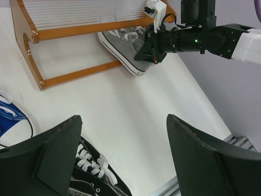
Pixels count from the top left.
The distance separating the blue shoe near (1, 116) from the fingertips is 336 millimetres.
